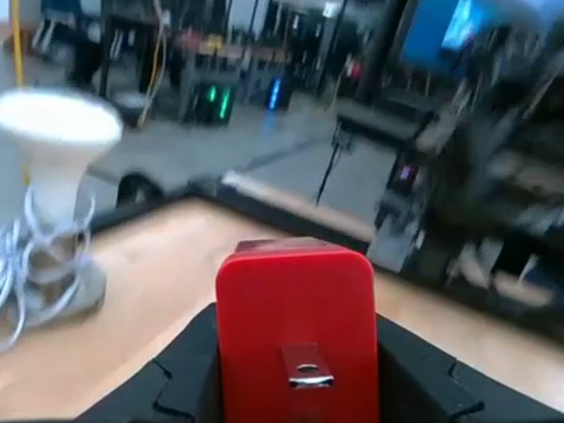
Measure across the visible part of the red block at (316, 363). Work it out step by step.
Real size ≈ 2.7 cm
Endpoints: (221, 369), (376, 360)
Size in pixels = √((376 − 221)² + (369 − 360)²) = 155 px
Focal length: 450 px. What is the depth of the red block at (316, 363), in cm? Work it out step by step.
Distance from the camera = focal length × real size ÷ size in pixels = 450 × 2.7 ÷ 155 = 7.8 cm
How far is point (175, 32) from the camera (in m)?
4.41
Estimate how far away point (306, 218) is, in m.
0.70
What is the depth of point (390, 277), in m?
0.61
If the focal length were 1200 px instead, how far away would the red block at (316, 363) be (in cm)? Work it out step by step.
Distance from the camera = focal length × real size ÷ size in pixels = 1200 × 2.7 ÷ 155 = 20.9 cm
